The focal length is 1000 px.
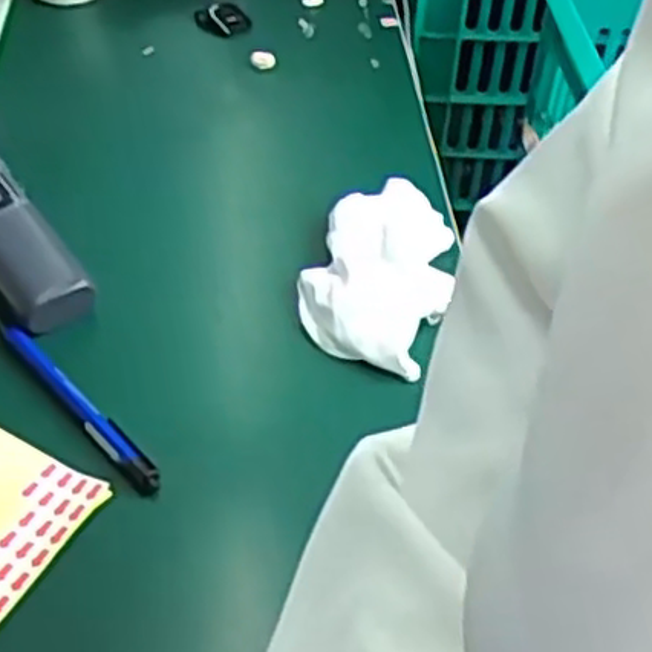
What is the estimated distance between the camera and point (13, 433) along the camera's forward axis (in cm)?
47.6

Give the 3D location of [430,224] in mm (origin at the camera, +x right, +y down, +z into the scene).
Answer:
(61, -59, 576)

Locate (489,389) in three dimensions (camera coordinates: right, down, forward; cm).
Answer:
(4.4, 1.7, 27.5)

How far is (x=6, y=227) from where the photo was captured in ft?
1.752

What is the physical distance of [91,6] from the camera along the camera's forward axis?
29.35 inches

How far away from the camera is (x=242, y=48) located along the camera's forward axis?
71.9 cm

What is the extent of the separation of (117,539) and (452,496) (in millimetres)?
219

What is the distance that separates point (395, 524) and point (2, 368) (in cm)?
28.8

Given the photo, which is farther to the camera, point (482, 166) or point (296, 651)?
point (482, 166)

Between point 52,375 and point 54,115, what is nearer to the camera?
point 52,375

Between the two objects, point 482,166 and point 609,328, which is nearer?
point 609,328

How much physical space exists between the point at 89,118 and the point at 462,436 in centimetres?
46.7

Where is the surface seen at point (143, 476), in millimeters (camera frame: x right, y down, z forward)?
(-82, 67, 458)

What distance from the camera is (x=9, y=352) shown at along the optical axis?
50.8cm

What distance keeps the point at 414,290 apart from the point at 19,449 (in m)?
0.216

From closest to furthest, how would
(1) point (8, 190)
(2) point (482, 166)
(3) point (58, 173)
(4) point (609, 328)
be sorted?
(4) point (609, 328) < (1) point (8, 190) < (3) point (58, 173) < (2) point (482, 166)

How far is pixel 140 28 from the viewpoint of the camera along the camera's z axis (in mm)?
728

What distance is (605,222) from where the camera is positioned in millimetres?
141

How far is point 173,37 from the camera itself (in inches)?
28.47

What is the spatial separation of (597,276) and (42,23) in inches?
26.31

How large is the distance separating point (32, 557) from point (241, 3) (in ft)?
1.572

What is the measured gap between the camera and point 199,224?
0.637m

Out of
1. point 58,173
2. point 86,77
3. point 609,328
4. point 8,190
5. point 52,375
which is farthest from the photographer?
point 86,77
